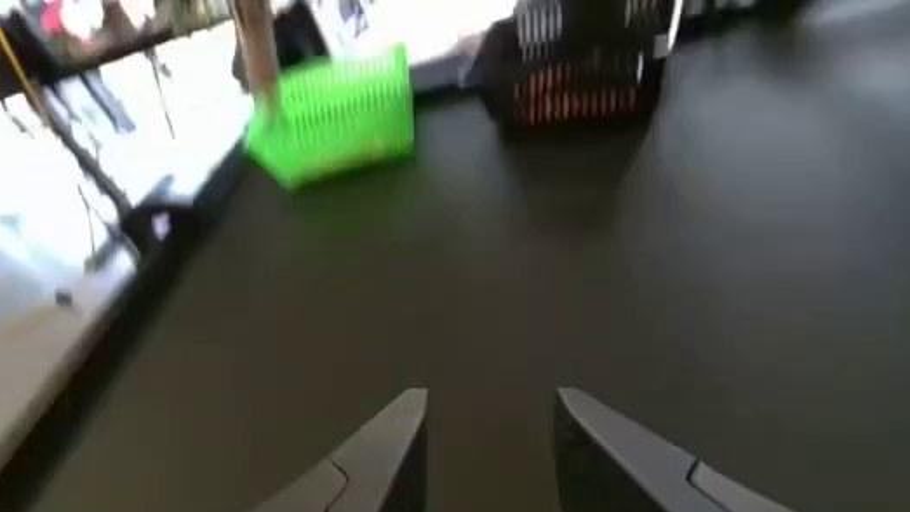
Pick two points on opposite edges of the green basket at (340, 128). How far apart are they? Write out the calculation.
True span ≈ 14.4 cm
Edges: (246, 142), (409, 93)
Span in the image = √((409 − 246)² + (142 − 93)²) = 170 px
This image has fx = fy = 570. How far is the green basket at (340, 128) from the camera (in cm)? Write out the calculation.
Depth = focal length × true span / span in the image = 570 × 14.4 / 170 = 48.3 cm
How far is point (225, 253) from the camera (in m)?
0.463
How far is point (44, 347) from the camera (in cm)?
219.3
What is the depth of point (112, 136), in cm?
326.6
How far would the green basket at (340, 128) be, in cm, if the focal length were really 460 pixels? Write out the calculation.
Depth = focal length × true span / span in the image = 460 × 14.4 / 170 = 39.0 cm
